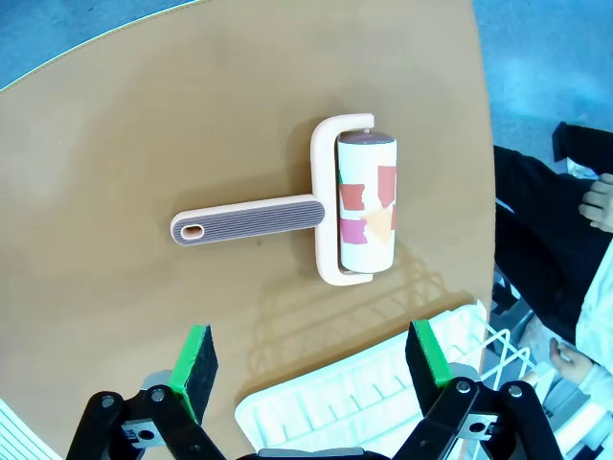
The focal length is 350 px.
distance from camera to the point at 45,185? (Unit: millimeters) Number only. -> 203
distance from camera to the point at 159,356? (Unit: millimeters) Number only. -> 280
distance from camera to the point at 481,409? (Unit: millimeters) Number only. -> 88
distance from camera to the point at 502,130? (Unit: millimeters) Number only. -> 1225
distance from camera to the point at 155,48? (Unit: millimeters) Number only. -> 198
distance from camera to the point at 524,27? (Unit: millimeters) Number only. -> 1084
